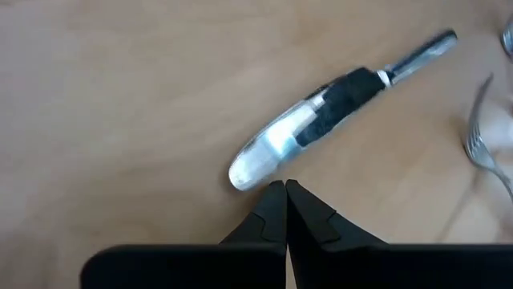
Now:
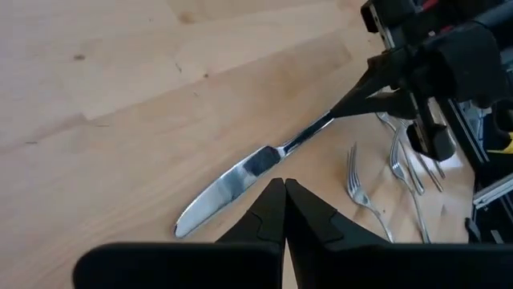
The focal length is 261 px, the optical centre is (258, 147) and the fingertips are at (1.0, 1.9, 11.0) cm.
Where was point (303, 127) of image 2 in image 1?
[413, 46]
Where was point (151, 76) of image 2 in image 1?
out of view
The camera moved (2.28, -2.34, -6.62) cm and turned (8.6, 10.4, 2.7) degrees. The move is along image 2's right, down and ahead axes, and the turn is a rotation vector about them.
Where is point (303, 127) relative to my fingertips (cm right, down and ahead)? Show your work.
Match in image 1: (413, 46)
Lens distortion: small
With the camera's turn undone = (413, 46) rotated by (-8.6, -10.4, -2.7) degrees = (346, 90)
Disparity in x = 346 - 303 = 43 px
Pixels from centre = 346 - 258 = 88 px
Depth = (focal length * move right - pixels from centre * move ahead) / disparity = (261 * 2.28 - 88 * (-6.62)) / 43 = (595.08 - (-582.56)) / 43 = 1177.64 / 43 = 27.4 cm
Right of the camera = (x - centre x) * depth / focal length = (303 - 258) * 27.4 / 261 = 4.7 cm
Down from the camera = (y - centre y) * depth / focal length = (127 - 147) * 27.4 / 261 = -2.1 cm
From the fingertips = (right, down, depth) - fingertips = (4.7, -2.1, 27.4) - (1.0, 1.9, 11.0) = (3.7, -4.0, 16.4) cm
Is that point where the fingertips would close? no
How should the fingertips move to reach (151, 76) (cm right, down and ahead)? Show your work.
Match in image 1: out of view, so can't triangulate
Depth: about 18.0 cm
Right of the camera = (x - centre x) * depth / focal length = (151 - 258) * 18.0 / 261 = -7.4 cm
Down from the camera = (y - centre y) * depth / focal length = (76 - 147) * 18.0 / 261 = -4.9 cm
From the fingertips = (right, down, depth) - fingertips = (-7.4, -4.9, 18.0) - (1.0, 1.9, 11.0) = (-8.4, -6.8, 7.0) cm
Is that point where the fingertips would close? no
